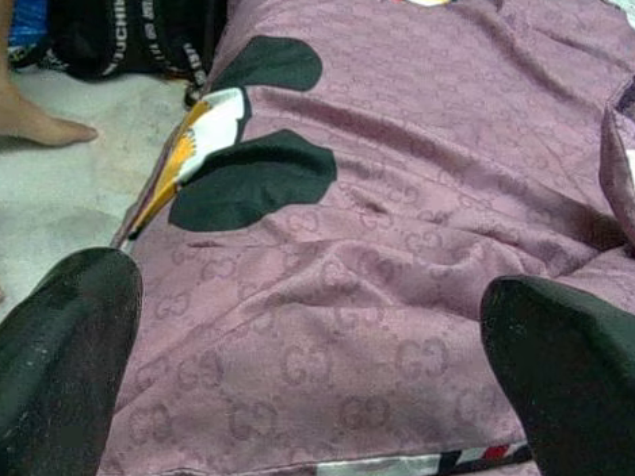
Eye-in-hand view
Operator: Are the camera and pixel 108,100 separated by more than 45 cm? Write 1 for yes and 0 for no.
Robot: 1
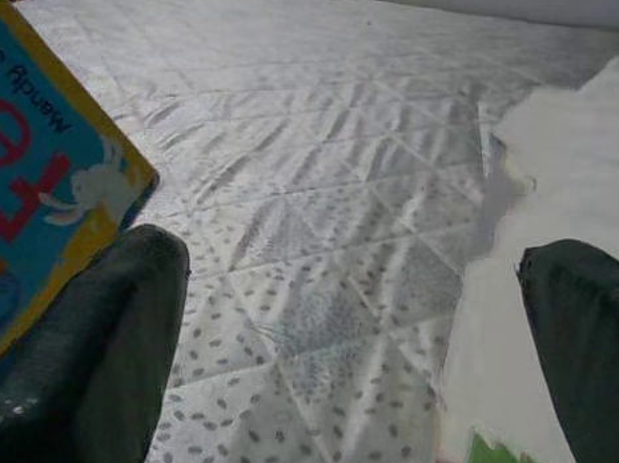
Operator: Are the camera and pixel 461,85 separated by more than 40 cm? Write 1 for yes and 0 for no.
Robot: 1
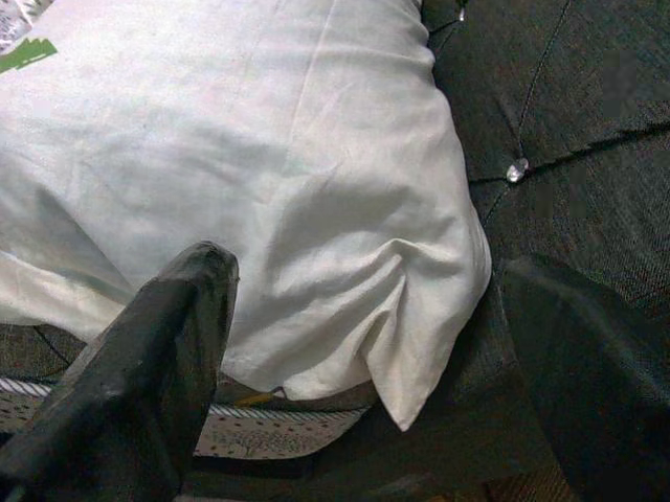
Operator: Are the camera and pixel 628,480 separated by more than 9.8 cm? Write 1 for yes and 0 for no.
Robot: 0
